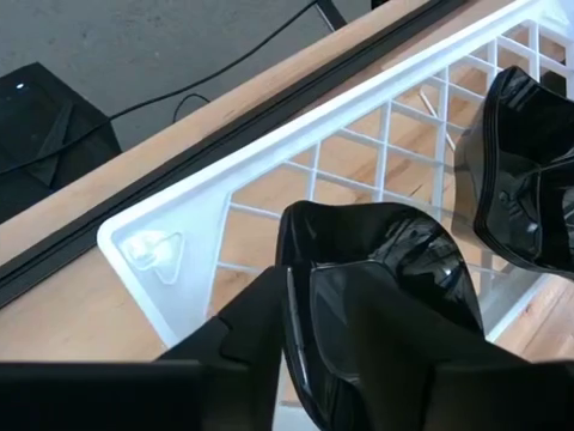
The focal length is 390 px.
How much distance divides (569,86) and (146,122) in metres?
1.076

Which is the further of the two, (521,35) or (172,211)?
(521,35)

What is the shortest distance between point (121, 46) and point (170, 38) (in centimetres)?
15.2

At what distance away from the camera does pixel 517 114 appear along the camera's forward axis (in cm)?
19.1

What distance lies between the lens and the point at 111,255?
13.4 centimetres

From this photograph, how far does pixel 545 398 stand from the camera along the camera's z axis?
3.7cm

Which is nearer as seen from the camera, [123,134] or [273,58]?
[123,134]

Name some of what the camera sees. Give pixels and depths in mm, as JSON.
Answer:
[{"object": "lattice", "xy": [374, 144], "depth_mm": 196}, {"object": "glossy black mini plate", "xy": [374, 281], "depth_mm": 95}]

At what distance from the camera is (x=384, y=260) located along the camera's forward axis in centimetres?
13.1

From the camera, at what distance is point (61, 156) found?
1.935 ft

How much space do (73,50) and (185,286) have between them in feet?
4.047

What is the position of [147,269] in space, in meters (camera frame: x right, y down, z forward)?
(-0.052, 0.020, 0.144)

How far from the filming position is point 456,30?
44.0 centimetres

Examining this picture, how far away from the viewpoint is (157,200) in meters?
0.142

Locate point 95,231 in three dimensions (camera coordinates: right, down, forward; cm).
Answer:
(-13.0, 1.1, 26.0)

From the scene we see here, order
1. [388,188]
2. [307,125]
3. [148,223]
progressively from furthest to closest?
1. [388,188]
2. [307,125]
3. [148,223]

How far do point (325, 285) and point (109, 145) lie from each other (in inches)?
24.21

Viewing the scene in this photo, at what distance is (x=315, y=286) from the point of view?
0.120m
